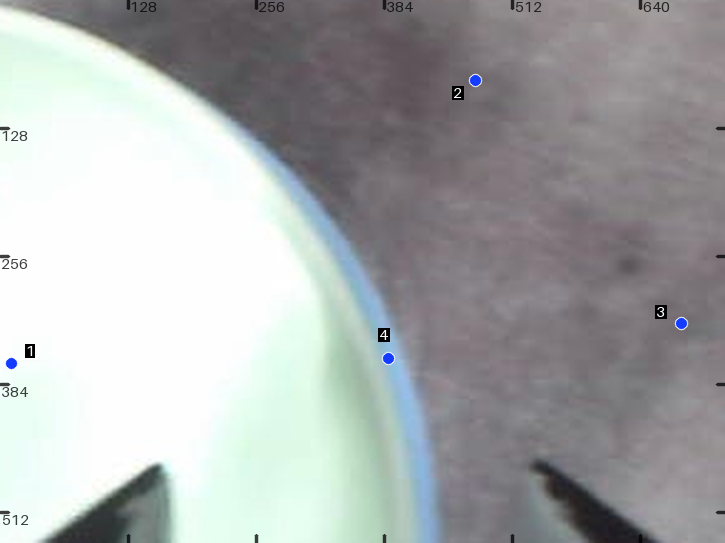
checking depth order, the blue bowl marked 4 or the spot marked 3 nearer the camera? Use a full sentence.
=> For the blue bowl marked 4 versus the spot marked 3, closer to the camera is the blue bowl marked 4.
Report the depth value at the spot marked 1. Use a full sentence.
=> From the viewpoint of this photo, the spot marked 1 is 201 mm away.
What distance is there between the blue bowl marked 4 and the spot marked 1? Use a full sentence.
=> The segment joining the blue bowl marked 4 and the spot marked 1 has a length of 85 mm.
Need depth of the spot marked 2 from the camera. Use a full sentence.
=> From where the picture was taken, the spot marked 2 is about 196 mm away.
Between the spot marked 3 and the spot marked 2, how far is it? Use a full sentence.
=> Going straight from the spot marked 2 to the spot marked 3 covers 55 mm.
